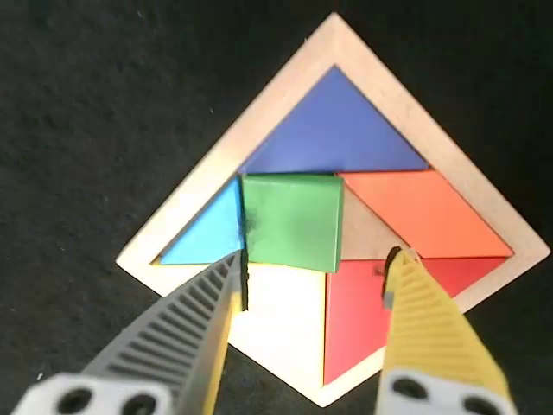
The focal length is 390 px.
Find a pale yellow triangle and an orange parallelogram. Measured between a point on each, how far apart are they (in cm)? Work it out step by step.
Pale yellow triangle: pixel (276, 320), depth ≈ 16.7 cm
Orange parallelogram: pixel (423, 211), depth ≈ 14.0 cm
Offset in the image plane ≈ 7.0 cm
Depth offset = 16.7 - 14.0 = 2.7 cm
Total distance = sqrt(offset in the image plane^2 + depth offset^2) = sqrt(7.0^2 + 2.7^2) = 7.5 cm
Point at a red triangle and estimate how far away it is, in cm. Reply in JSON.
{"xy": [363, 315], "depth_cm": 16.3}
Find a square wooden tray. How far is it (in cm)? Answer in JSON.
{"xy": [394, 96], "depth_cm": 12.6}
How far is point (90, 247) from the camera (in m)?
0.161
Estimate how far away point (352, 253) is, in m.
0.150
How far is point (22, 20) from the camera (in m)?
0.126
